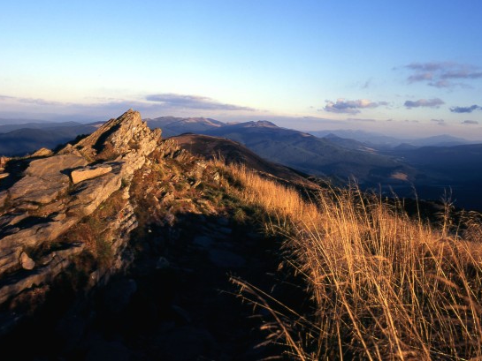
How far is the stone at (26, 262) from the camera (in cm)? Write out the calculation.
Edge pixels: (19, 255), (33, 268)
Physical size ≈ 31.1 cm
Apparent size = √((33 - 19)² + (268 - 255)²) = 19 px
Focal length ≈ 320 px
Depth = focal length · physical size / apparent size = 320 · 31.1 / 19 = 523.8 cm
